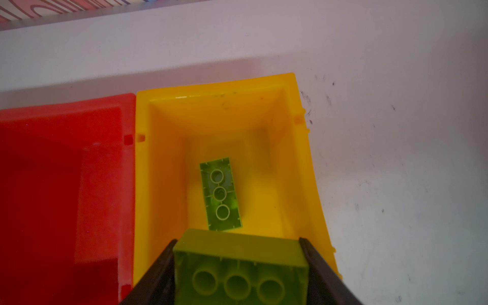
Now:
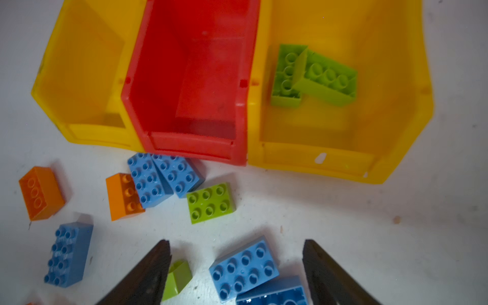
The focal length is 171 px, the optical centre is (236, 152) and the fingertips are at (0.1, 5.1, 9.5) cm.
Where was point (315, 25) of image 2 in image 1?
[221, 129]
